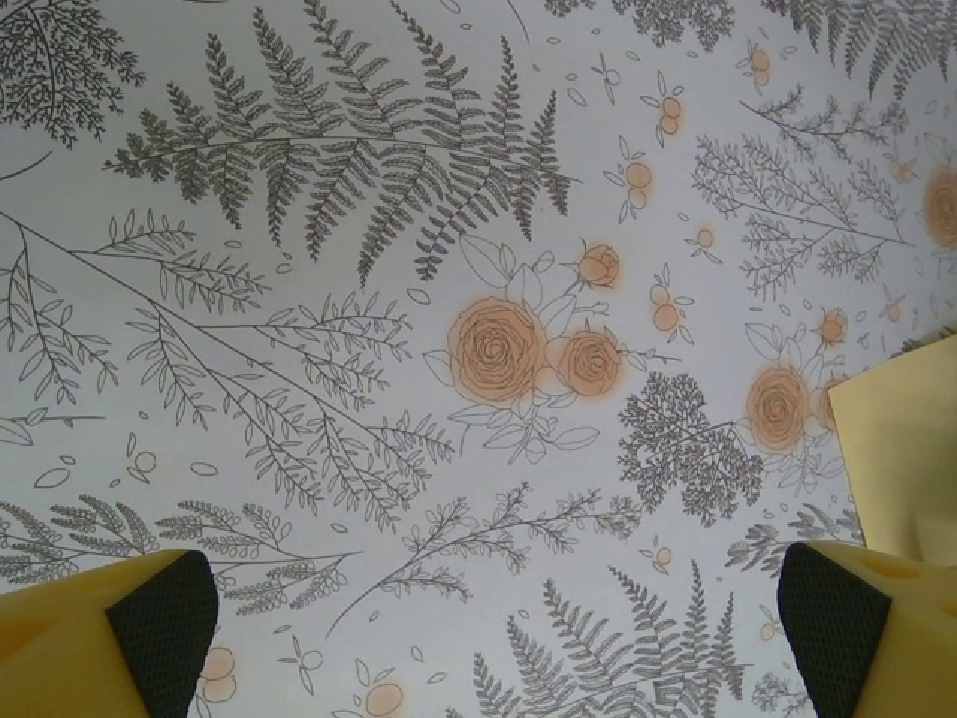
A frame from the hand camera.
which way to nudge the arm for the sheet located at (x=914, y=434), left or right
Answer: right
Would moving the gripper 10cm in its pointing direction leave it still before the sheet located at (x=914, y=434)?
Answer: yes
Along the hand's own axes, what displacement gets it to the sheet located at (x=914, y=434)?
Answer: right: 23.1cm, down: 10.1cm and forward: 19.5cm
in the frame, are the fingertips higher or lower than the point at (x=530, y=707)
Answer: higher
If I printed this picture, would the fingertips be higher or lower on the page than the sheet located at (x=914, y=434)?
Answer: lower
